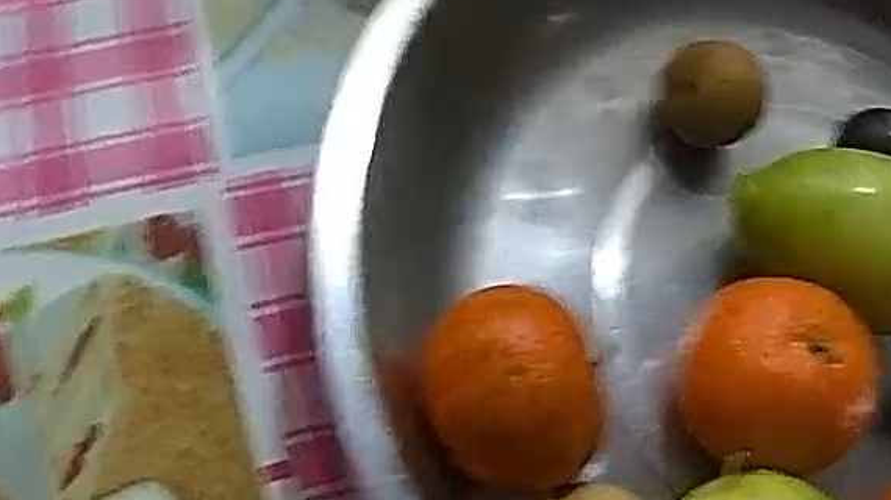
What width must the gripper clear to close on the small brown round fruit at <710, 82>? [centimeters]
2.4 centimeters.
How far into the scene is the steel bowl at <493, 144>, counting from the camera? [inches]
8.1 inches.
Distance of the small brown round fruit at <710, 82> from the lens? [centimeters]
20.7 centimeters.
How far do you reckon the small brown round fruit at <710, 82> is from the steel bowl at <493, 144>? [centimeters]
5.0 centimeters.
